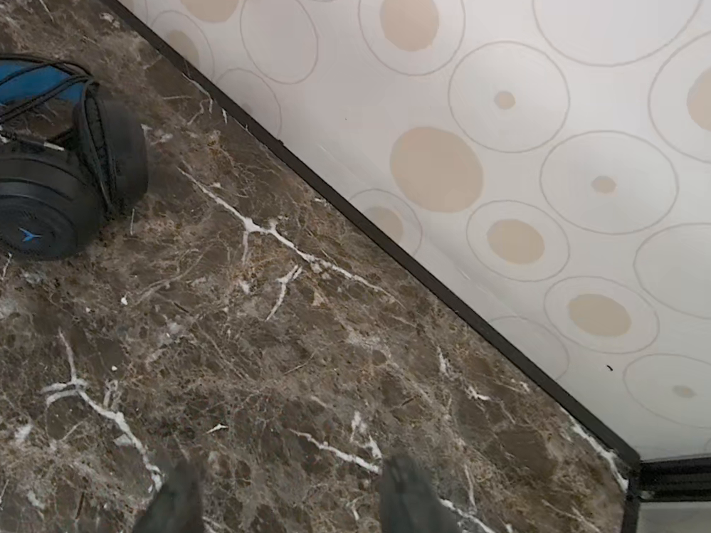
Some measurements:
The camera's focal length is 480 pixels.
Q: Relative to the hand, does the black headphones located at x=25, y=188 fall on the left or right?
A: left
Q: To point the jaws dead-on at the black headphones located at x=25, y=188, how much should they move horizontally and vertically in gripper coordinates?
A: left: 198 mm / down: 63 mm
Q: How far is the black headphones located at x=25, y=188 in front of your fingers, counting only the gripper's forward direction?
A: 271 mm
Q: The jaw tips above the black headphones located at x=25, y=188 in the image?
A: no
